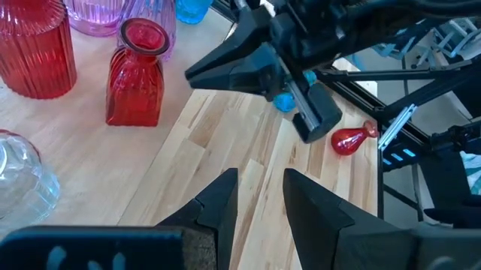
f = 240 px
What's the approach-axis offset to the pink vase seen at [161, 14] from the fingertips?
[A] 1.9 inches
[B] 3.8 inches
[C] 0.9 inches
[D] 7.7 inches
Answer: D
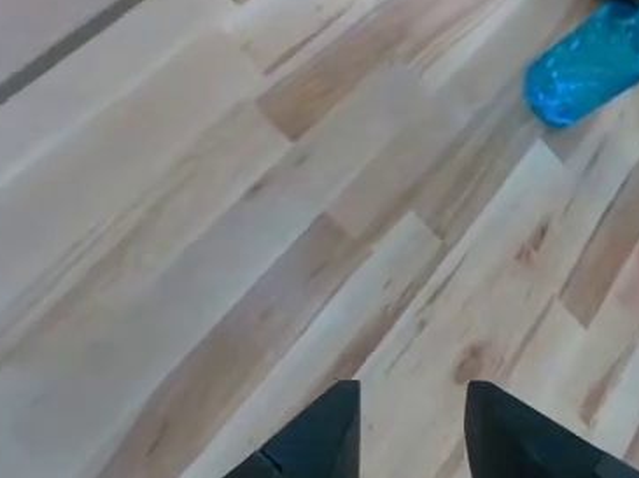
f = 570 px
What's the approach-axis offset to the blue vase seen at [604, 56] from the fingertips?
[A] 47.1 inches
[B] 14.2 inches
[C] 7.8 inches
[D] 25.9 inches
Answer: B
